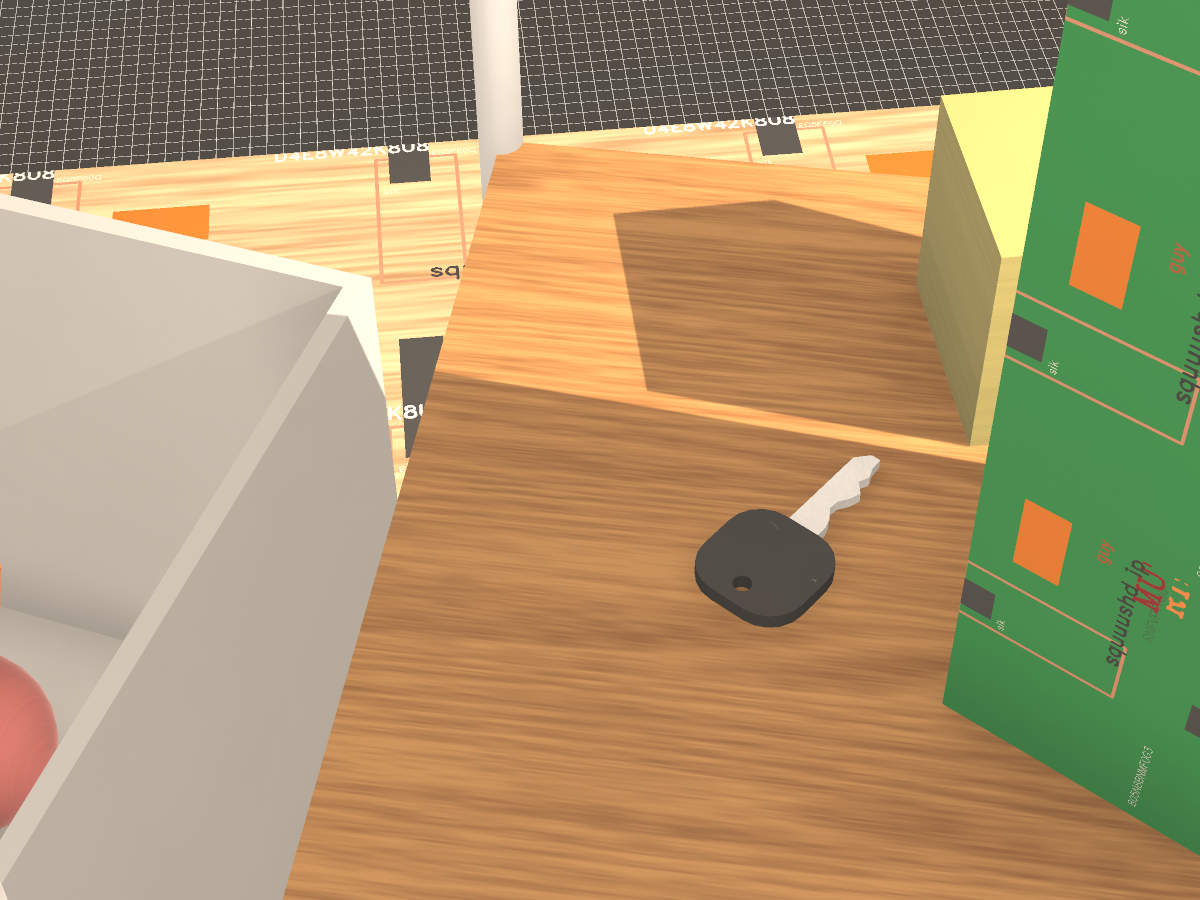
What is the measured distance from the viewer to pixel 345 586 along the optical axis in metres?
0.682

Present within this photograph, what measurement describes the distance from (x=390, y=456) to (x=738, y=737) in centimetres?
30.9

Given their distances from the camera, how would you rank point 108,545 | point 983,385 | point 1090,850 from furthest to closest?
point 108,545 → point 983,385 → point 1090,850

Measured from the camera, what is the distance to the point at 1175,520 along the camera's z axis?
0.338m

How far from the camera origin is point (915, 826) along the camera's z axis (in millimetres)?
391

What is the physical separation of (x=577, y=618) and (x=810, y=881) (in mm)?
74

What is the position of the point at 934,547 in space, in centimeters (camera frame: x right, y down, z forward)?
(6.9, 2.0, 43.7)

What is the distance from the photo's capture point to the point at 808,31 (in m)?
2.329

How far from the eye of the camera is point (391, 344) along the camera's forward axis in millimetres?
937

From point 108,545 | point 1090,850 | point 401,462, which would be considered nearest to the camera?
point 1090,850

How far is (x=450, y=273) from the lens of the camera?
0.968 meters

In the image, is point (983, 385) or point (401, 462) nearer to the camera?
point (983, 385)

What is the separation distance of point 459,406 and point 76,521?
34.8cm

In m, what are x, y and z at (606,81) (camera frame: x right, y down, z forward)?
(0.007, -0.392, 2.271)

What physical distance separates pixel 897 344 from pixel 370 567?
27.2cm

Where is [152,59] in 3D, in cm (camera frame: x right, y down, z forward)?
(-48.4, -42.2, 230.6)

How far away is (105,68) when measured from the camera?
2.296 meters

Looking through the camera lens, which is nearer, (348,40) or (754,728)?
(754,728)

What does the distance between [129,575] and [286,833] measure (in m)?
0.149

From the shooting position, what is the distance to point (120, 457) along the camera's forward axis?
736 mm

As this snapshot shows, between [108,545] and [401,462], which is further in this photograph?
[401,462]

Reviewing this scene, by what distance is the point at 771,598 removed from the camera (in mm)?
424

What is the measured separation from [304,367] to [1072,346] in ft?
1.066
